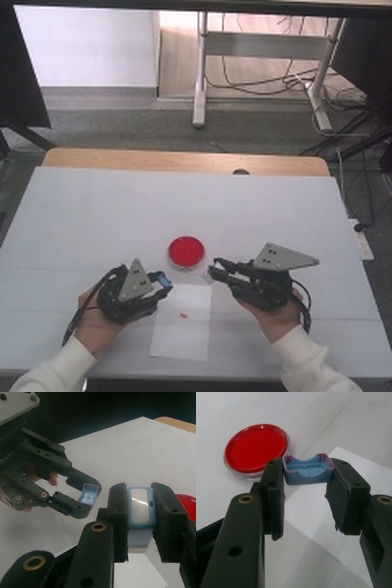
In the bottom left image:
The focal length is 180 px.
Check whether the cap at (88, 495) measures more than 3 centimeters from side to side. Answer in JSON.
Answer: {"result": false}
